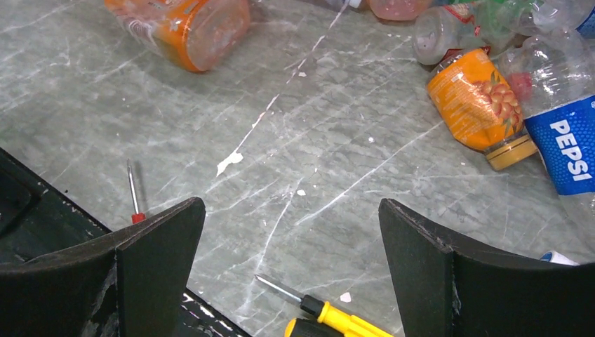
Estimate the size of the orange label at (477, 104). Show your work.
Actual size ≈ 8.4 cm
Endpoints: (453, 64), (499, 141)
Size in the image = √((499 - 453)² + (141 - 64)²) = 90 px
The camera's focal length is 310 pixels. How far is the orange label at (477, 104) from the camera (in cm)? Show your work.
Distance from the camera = focal length × actual size / size in the image = 310 × 8.4 / 90 = 28.9 cm
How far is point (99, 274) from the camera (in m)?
0.075
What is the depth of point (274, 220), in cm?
30.1
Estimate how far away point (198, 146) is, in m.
0.329
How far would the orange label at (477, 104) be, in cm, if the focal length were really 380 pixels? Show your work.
Distance from the camera = focal length × actual size / size in the image = 380 × 8.4 / 90 = 35.5 cm
